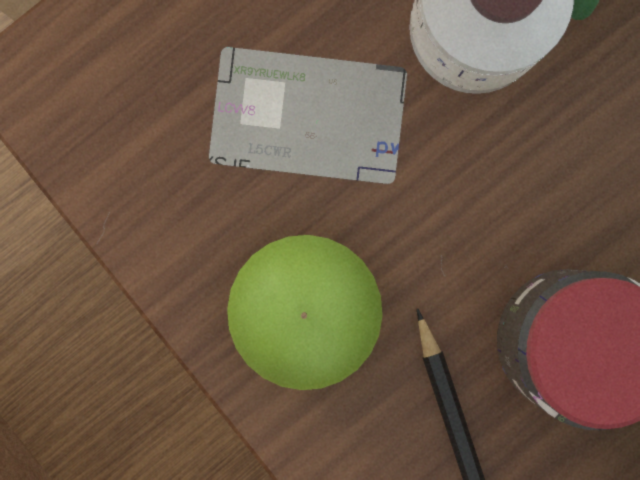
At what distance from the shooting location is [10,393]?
5.232 ft

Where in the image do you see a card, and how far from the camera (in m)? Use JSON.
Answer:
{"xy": [307, 115], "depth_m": 0.724}

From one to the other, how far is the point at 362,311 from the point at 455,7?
0.136 meters

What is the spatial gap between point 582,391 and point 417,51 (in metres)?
0.182

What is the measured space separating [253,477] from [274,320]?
0.955 meters

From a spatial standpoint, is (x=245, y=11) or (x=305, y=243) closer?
(x=305, y=243)

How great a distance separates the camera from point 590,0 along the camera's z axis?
25.83 inches

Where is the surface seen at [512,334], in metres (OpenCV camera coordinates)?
(0.081, 0.040, 0.663)

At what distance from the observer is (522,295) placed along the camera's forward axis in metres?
0.689

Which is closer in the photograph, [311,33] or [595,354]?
[595,354]

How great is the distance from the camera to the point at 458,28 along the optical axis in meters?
0.625

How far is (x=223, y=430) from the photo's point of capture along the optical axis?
1594 mm

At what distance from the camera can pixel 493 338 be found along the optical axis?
0.724m

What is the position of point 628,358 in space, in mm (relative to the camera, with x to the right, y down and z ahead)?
(122, 47, 621)

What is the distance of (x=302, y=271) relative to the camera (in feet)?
2.184

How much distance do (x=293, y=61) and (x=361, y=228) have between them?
8.3 centimetres

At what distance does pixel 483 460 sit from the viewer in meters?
0.724

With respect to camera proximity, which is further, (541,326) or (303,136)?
(303,136)
